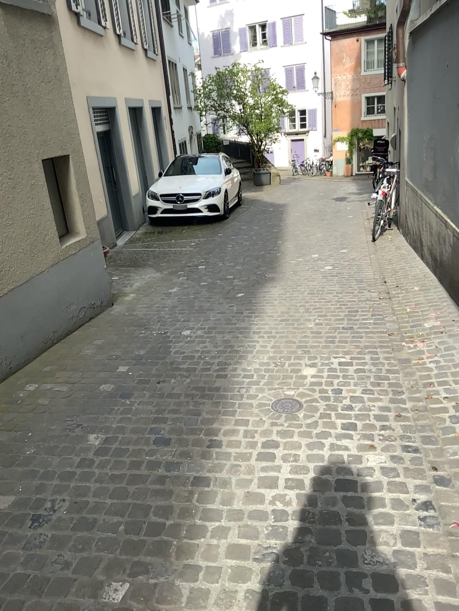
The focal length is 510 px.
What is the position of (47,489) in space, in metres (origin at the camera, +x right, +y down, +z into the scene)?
(-0.84, 0.88, 2.36)

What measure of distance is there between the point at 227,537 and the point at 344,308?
280 cm

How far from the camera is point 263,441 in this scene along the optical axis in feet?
8.62

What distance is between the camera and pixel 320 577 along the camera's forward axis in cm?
181

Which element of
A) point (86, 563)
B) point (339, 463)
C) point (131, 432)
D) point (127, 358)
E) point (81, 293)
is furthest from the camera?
point (81, 293)

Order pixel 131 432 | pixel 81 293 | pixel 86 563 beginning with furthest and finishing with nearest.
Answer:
pixel 81 293
pixel 131 432
pixel 86 563

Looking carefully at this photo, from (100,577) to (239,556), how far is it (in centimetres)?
52

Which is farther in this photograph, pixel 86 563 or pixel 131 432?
pixel 131 432

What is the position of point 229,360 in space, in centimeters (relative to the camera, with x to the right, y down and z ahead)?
(1, 44, 363)

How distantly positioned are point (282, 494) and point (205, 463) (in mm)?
432

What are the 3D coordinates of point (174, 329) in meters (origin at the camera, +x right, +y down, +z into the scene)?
(-0.46, 0.26, 4.31)

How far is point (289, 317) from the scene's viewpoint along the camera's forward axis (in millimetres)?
4375

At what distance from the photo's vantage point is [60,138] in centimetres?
453

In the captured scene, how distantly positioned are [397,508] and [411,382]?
3.79 feet

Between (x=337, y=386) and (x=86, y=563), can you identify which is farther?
(x=337, y=386)

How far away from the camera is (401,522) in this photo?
2027mm

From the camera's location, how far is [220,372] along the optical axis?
3457 millimetres

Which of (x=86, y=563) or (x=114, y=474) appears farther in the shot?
(x=114, y=474)

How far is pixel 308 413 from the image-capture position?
2.87 meters

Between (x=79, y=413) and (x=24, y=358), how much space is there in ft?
3.64

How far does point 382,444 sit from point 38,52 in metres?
3.93

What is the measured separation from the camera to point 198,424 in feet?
9.27

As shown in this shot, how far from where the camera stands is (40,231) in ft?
13.4
